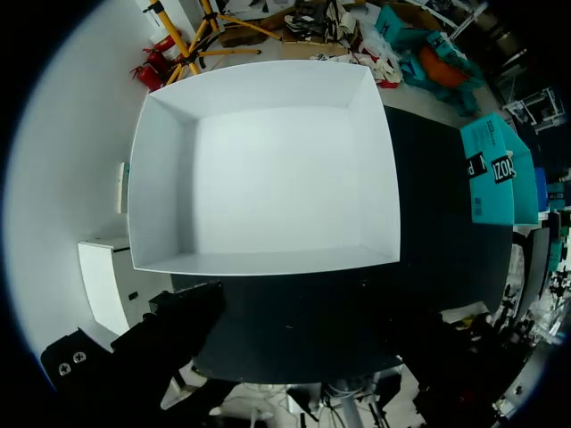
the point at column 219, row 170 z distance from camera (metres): 0.342
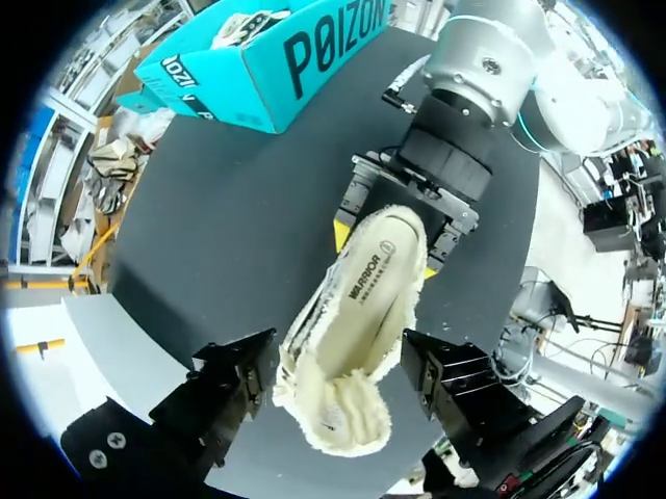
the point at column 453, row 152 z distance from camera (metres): 0.117
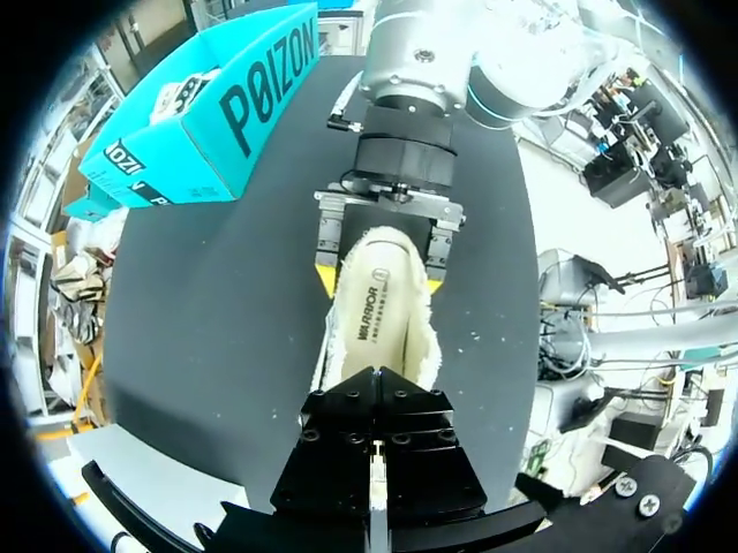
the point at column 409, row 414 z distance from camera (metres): 0.074
